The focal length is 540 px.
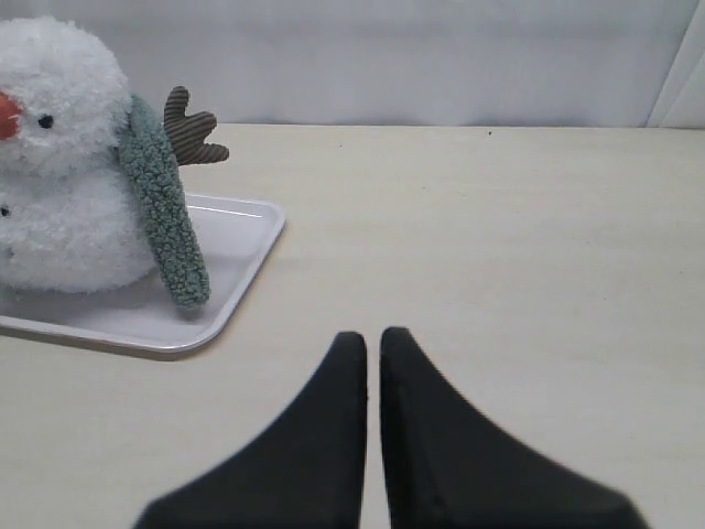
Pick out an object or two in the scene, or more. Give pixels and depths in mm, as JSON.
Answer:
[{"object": "snowman", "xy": [62, 164], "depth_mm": 343}]

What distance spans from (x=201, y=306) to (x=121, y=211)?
89 mm

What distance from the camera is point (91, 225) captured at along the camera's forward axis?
0.36m

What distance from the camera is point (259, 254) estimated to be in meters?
0.45

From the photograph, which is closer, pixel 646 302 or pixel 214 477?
pixel 214 477

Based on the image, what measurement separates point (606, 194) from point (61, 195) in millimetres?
487

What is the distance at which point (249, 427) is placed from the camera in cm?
32.0

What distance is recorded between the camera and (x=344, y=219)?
50.8 cm

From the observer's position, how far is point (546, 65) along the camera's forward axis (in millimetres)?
657

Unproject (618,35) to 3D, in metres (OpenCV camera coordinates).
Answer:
(0.309, -0.240, 0.635)

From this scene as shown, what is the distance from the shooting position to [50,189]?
349 millimetres

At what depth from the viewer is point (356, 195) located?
545 mm

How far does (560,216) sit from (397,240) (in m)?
0.16

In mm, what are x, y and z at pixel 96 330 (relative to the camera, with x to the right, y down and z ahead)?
(-178, 61, 382)

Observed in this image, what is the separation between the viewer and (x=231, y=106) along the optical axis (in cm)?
69.7

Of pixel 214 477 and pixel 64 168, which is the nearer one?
pixel 214 477

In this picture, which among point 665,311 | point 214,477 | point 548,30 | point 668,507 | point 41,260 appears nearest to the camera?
point 214,477

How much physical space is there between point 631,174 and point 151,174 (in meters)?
0.49
